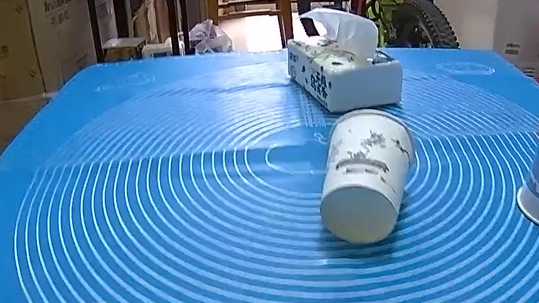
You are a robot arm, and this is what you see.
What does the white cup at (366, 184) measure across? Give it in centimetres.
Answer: The white cup at (366, 184): about 5.0 cm.
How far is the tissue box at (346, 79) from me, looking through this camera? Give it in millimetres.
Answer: The depth is 442 mm.
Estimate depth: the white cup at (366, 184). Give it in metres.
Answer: 0.267 m from the camera.
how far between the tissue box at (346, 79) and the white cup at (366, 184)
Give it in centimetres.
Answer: Somewhere around 20.7 cm.
